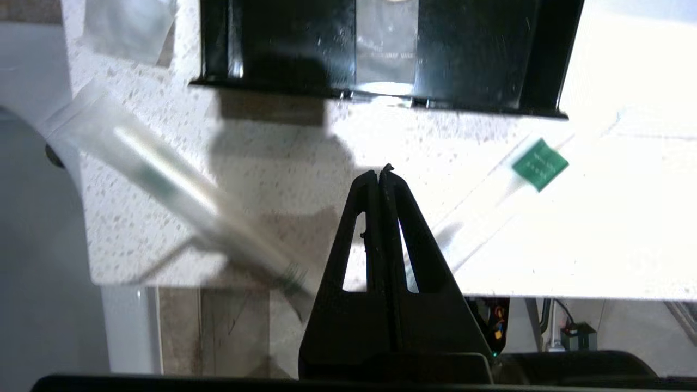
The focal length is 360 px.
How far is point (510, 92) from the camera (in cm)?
23.8
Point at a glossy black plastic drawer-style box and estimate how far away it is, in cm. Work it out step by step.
Location: (490, 56)
Edges: (201, 31), (568, 58)
Apparent size = sqrt((568 - 201)**2 + (58 - 31)**2) = 368 px
Real size ~ 22.6 cm
Depth = focal length * real size / apparent size = 360 * 22.6 / 368 = 22.1 cm
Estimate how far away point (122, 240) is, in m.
0.253
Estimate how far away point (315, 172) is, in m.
0.248
